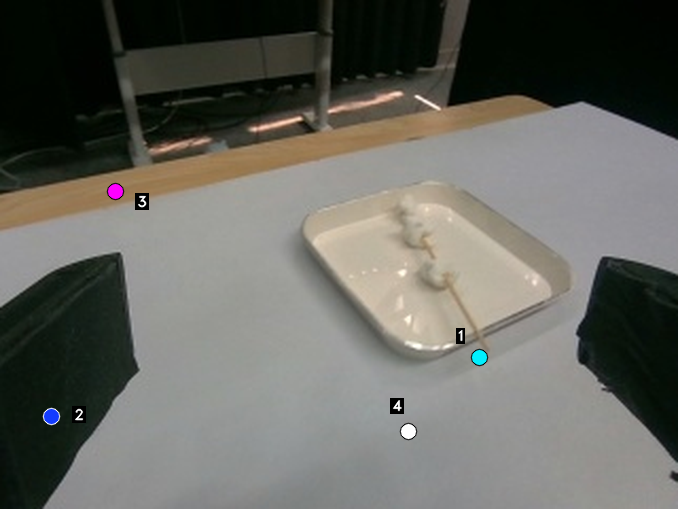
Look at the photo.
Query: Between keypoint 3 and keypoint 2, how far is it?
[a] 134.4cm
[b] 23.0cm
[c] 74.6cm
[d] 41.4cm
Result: d
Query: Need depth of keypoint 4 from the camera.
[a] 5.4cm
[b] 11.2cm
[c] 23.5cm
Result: c
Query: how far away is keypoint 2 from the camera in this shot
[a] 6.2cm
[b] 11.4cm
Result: a
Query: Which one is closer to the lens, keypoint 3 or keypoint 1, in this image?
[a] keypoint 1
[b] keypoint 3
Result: a
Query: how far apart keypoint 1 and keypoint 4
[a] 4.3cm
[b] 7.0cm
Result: b
